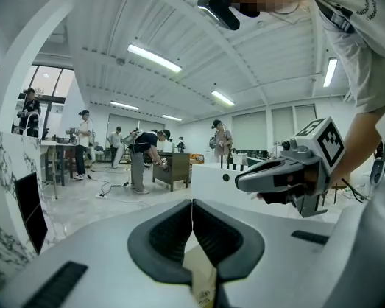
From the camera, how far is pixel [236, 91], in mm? Around 3499 millimetres.
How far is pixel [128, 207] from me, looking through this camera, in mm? Around 1341 millimetres.
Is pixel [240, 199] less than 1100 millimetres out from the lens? No.
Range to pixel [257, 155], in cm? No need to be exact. Around 447 centimetres.
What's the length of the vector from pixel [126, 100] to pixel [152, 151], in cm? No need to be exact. Around 357 centimetres.
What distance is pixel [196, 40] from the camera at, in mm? Around 1618 millimetres.
